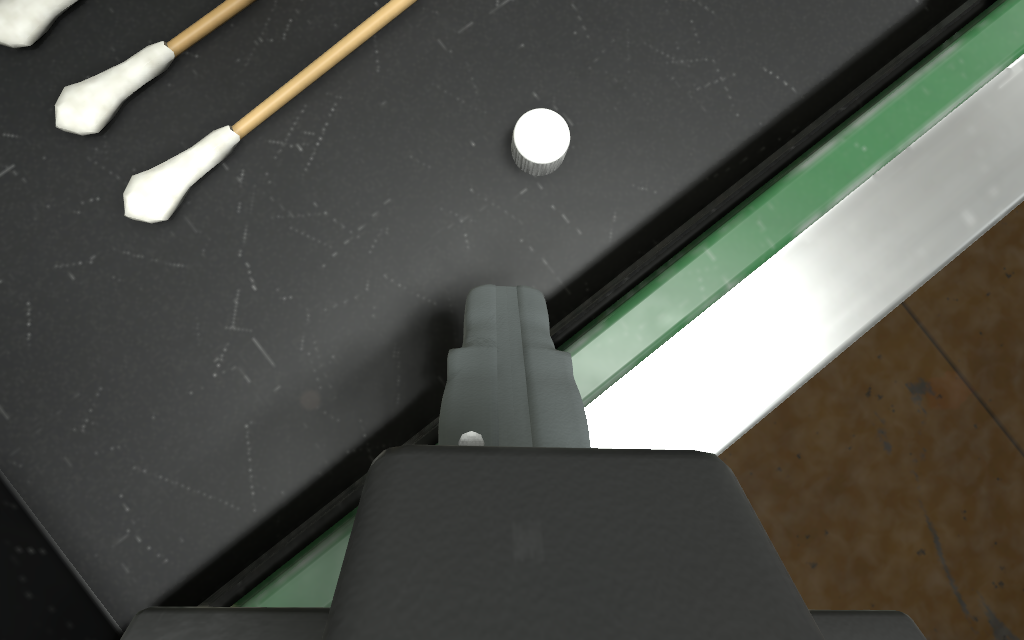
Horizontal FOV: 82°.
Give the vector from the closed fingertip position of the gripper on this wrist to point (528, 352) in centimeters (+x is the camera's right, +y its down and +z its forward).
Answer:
(0.6, 0.9, -4.0)

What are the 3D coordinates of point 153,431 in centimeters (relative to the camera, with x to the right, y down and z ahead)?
(-13.8, 4.3, 22.5)

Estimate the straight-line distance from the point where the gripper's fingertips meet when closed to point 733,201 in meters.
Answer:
0.081

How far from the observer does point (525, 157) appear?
225 mm

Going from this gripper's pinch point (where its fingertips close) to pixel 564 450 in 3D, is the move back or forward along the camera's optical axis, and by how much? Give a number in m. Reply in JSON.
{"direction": "back", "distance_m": 0.118}

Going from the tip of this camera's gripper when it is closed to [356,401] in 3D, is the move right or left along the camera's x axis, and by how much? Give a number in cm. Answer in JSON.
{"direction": "left", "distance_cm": 5.9}

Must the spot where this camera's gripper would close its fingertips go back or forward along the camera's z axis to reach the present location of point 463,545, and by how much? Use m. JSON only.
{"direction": "back", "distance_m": 0.128}

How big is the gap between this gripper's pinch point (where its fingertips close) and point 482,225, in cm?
7.9

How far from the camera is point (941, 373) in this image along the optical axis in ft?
3.707

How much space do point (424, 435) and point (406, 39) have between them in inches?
6.46

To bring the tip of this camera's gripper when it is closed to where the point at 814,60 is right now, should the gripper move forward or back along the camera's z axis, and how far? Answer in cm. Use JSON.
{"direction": "forward", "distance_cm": 8.2}

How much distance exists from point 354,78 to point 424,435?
15.1cm

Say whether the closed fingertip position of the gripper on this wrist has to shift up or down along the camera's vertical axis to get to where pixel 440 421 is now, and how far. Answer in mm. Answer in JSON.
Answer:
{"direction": "down", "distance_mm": 21}

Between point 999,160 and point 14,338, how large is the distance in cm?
34.2

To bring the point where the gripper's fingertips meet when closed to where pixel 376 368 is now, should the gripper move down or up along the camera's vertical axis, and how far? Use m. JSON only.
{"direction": "down", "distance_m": 0.021}

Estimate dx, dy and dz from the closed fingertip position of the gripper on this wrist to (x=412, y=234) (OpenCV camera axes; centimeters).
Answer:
(-3.8, -3.2, 6.7)

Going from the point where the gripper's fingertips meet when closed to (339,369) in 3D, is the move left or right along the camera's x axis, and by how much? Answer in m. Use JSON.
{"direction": "left", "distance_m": 0.066}

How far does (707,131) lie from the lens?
246mm

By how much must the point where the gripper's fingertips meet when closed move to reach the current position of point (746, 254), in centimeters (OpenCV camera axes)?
(6.7, -1.6, -0.7)

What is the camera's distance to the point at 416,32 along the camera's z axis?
242 mm
